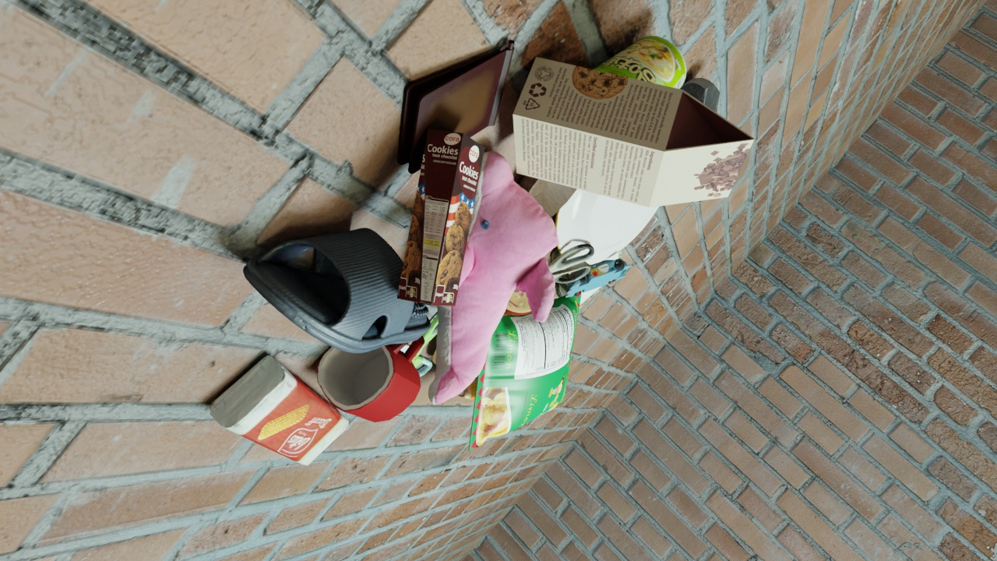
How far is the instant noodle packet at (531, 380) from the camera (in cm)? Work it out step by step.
Endpoints: (577, 297), (471, 447)
Actual span ~ 27.3 cm
Span in pixels = sqrt((577 - 471)**2 + (447 - 297)**2) = 184 px
Focal length ~ 710 px
Distance from the camera = focal length * actual span / span in pixels = 710 * 27.3 / 184 = 105.3 cm
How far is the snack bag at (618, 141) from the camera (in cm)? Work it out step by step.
Endpoints: (513, 112), (743, 167)
Actual span ~ 22.2 cm
Span in pixels = sqrt((743 - 513)**2 + (167 - 112)**2) = 236 px
Distance from the camera = focal length * actual span / span in pixels = 710 * 22.2 / 236 = 66.8 cm
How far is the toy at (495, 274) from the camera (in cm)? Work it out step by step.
Endpoints: (505, 160), (432, 403)
Actual span ~ 26.2 cm
Span in pixels = sqrt((505 - 432)**2 + (403 - 160)**2) = 254 px
Distance from the camera = focal length * actual span / span in pixels = 710 * 26.2 / 254 = 73.2 cm
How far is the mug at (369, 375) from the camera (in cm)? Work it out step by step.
Endpoints: (317, 380), (420, 380)
Actual span ~ 11.5 cm
Span in pixels = 420 - 317 = 103 px
Distance from the camera = focal length * actual span / span in pixels = 710 * 11.5 / 103 = 79.3 cm
